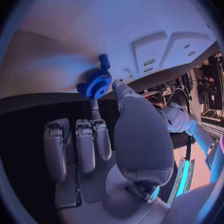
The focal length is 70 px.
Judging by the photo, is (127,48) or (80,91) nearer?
(127,48)

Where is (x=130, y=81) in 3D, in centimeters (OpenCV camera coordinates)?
(6.5, -8.8, 22.6)

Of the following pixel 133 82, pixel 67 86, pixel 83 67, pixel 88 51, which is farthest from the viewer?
pixel 133 82

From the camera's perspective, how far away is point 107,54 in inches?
3.29

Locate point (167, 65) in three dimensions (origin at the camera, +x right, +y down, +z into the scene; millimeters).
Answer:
(153, -105, 134)

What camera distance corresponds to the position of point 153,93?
134.0cm

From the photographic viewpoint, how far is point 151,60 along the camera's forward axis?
0.349ft

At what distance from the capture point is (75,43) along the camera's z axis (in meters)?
0.05

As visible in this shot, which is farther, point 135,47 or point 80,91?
point 80,91

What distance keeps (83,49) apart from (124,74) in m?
0.12

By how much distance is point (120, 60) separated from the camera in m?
0.10

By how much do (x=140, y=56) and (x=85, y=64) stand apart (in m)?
0.09

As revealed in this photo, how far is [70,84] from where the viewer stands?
4.67 inches

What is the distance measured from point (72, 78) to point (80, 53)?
52 mm

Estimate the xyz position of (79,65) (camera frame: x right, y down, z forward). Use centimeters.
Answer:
(-4.7, -5.5, 8.3)

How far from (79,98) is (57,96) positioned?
0.09 metres

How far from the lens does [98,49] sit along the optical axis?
2.73 inches

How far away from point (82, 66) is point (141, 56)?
9.5 cm

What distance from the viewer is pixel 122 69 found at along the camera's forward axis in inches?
5.32

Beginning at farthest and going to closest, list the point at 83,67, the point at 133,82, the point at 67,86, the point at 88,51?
1. the point at 133,82
2. the point at 67,86
3. the point at 83,67
4. the point at 88,51

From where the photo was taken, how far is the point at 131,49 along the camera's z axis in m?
0.08
